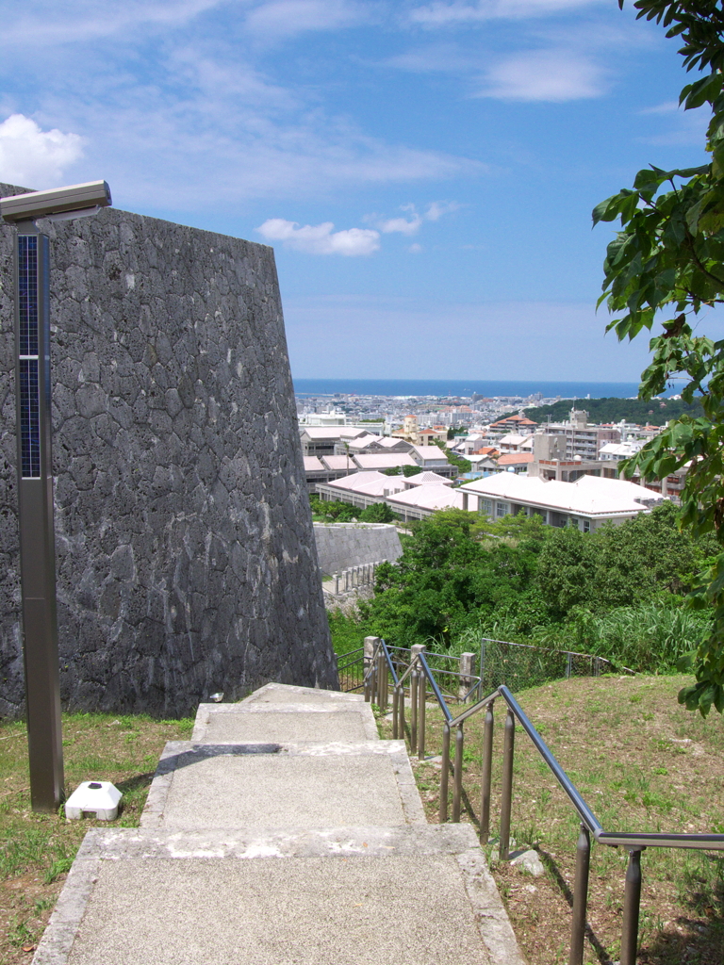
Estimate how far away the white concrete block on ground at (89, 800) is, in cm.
373.2
